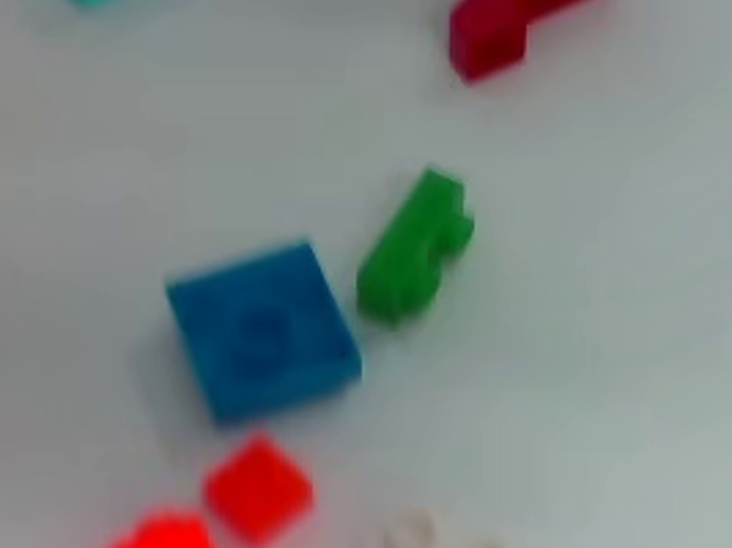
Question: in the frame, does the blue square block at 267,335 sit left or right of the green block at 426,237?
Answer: left

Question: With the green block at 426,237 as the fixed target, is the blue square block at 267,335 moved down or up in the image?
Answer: up

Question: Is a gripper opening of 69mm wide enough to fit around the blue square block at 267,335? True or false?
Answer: true

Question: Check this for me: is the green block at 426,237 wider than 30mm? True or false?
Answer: false

